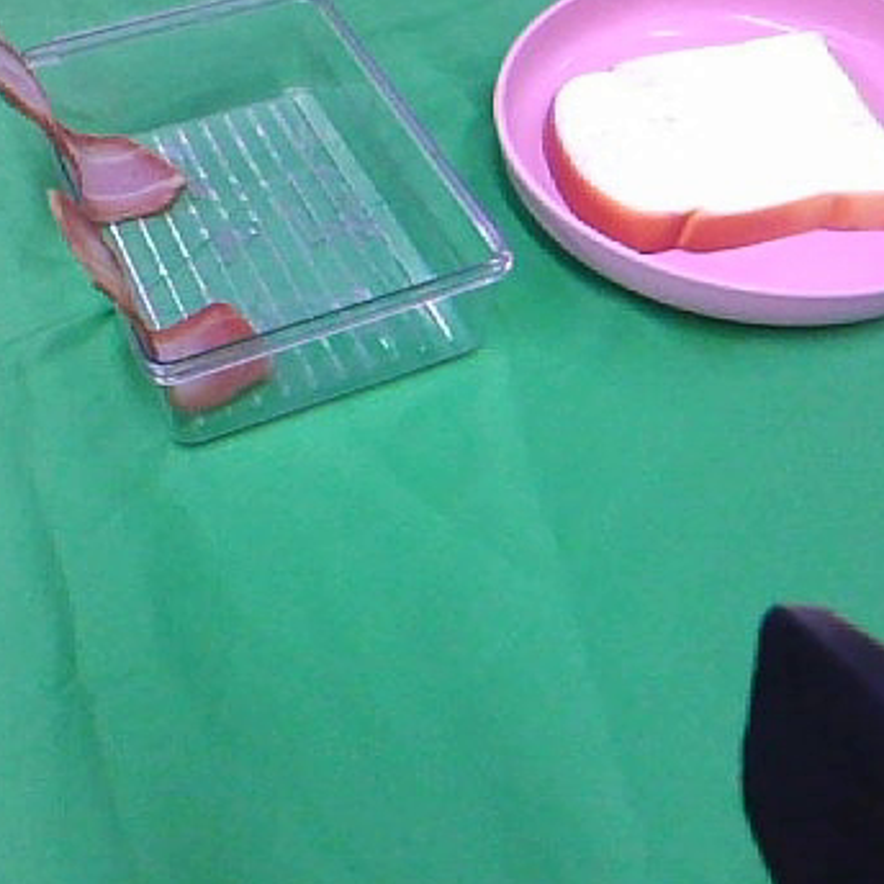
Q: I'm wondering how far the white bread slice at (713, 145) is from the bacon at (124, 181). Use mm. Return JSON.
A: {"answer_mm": 239}
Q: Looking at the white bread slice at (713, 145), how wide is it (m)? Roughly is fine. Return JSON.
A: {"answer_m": 0.13}
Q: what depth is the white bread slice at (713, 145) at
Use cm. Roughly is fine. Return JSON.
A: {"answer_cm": 50}
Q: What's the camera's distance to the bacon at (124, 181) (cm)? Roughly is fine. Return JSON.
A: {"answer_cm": 53}
